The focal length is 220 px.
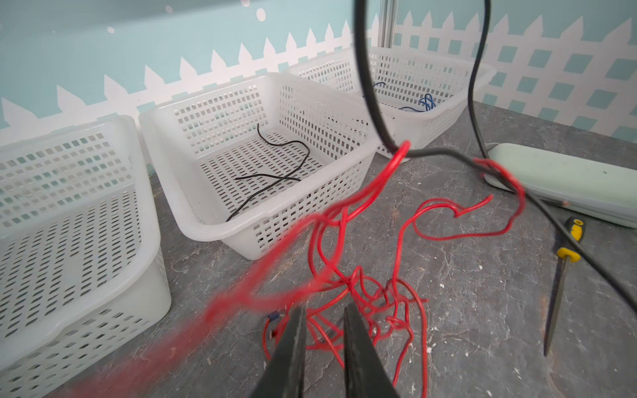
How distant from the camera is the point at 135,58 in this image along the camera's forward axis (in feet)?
1.237

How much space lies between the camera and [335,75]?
22.46 inches

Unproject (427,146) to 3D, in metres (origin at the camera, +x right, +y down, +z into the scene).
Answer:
(0.200, -0.081, 0.428)

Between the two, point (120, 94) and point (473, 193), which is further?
point (120, 94)

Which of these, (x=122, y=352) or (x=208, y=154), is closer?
(x=122, y=352)

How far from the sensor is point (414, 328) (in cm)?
21.5

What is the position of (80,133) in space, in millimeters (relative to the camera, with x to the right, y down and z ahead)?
(-373, -83, 341)

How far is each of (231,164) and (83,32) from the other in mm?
269

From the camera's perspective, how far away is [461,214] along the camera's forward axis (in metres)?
0.298

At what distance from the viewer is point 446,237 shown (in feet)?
0.925

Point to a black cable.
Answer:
(368,93)

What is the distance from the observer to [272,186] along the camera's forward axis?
14.40 inches

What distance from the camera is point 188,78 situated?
43.4cm

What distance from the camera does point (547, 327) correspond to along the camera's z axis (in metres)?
0.207

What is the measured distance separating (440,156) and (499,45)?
1.088ft

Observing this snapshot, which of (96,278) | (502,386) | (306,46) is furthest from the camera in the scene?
(306,46)

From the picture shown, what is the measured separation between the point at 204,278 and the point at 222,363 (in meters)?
0.093

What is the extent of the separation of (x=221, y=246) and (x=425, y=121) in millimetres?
314
